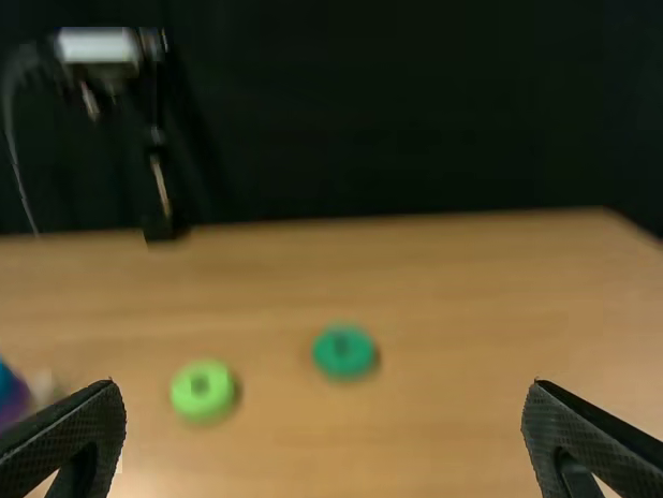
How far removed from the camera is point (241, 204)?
763 mm

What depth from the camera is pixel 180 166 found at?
731 millimetres

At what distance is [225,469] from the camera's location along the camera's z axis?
0.304 meters

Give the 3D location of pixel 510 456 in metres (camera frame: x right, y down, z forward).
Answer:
(0.133, 0.155, 0.309)

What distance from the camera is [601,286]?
491mm

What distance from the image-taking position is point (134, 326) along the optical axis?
1.477ft

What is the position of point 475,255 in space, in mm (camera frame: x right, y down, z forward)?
(191, 9, 557)

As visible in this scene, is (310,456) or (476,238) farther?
(476,238)

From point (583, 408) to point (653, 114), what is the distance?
2.711 ft

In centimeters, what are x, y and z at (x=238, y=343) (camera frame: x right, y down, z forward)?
(-9.5, 9.7, 42.3)

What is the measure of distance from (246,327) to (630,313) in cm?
41.0

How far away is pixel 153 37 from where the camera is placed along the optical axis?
0.638 m

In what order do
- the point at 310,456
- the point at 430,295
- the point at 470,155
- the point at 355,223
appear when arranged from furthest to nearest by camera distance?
the point at 470,155 → the point at 355,223 → the point at 430,295 → the point at 310,456

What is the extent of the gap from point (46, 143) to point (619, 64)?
957 millimetres

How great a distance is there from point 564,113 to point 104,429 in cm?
79.1

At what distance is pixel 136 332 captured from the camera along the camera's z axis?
443 mm

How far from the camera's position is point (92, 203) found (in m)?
0.758

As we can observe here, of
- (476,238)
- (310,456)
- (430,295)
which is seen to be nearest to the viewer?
(310,456)

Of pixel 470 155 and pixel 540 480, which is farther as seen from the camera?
pixel 470 155

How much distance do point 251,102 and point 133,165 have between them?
0.792 ft

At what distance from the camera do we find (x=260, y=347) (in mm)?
417

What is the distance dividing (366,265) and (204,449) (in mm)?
301
